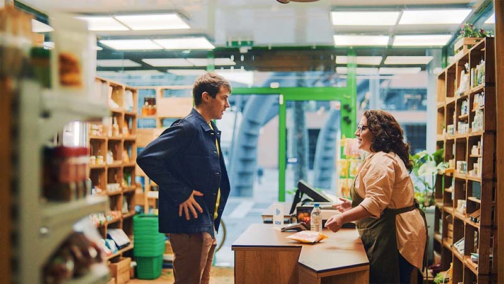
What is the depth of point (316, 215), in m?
3.432
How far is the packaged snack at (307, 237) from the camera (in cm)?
314.3
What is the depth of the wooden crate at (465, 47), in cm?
443.0
